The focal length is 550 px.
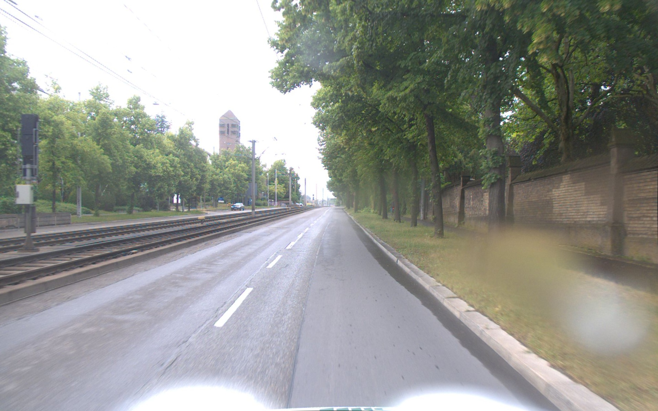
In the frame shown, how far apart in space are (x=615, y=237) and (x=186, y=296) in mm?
10931

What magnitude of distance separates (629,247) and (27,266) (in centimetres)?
1426

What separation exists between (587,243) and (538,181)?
4.58 metres

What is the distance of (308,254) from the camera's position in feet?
54.1

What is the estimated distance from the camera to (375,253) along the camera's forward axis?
1689 centimetres

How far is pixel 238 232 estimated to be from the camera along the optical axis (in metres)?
26.8

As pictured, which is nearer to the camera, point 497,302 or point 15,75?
point 497,302

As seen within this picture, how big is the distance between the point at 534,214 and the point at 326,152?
82.0 ft

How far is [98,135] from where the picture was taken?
46561 millimetres

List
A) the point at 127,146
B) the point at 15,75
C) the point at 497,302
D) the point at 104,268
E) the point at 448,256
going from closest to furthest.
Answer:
the point at 497,302 → the point at 104,268 → the point at 448,256 → the point at 15,75 → the point at 127,146

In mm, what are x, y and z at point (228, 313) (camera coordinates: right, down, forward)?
(-1452, 1459, 7605)

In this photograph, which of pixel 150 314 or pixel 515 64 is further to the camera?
pixel 515 64

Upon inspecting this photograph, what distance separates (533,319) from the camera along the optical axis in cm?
636

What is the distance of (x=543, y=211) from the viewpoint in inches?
785

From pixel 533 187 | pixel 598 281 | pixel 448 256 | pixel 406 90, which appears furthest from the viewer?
pixel 533 187

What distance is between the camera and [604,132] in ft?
133

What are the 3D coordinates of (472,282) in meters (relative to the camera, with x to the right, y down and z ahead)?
(2.30, 1.27, 9.23)

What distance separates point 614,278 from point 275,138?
155ft

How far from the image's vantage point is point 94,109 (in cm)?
4795

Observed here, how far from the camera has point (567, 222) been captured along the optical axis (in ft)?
58.5

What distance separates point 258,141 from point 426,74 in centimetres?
3837

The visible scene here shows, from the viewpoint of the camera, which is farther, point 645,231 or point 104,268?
point 645,231

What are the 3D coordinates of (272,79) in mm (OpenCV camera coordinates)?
(-2340, -4412, 20833)
